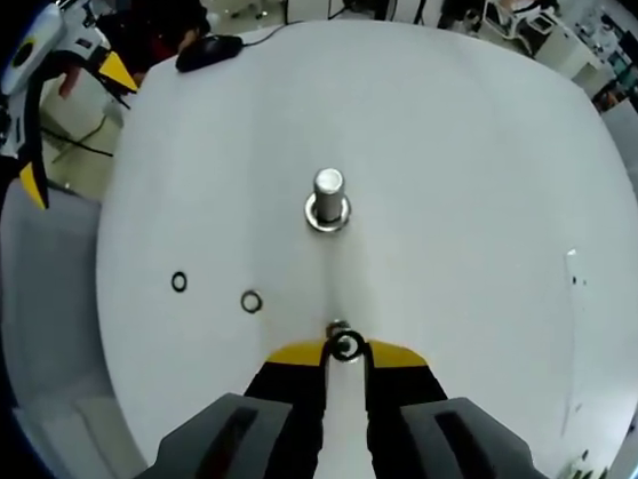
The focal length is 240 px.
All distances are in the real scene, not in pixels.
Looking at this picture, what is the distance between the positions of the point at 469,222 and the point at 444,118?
0.410ft

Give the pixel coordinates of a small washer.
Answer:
(348, 348)

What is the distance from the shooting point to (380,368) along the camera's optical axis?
3.15 inches

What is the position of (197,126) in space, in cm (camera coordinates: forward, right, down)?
(22.9, -13.9, -12.6)

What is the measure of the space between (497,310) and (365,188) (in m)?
0.169

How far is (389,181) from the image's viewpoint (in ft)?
0.671

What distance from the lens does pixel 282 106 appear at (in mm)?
229

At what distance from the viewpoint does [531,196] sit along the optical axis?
0.651ft

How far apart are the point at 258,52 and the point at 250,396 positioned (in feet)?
1.221

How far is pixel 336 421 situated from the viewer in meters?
0.158

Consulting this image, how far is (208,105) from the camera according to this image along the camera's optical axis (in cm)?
23.5

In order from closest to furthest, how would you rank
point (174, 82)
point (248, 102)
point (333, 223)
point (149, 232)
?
point (333, 223), point (149, 232), point (248, 102), point (174, 82)

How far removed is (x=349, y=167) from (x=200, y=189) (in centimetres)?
14.1

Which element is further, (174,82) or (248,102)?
(174,82)

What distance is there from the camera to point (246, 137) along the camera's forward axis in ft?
0.723

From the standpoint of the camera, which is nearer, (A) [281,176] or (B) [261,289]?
(B) [261,289]

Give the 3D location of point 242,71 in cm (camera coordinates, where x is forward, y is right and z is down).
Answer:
(24.8, -10.2, -21.5)

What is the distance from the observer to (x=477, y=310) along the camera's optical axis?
174 millimetres
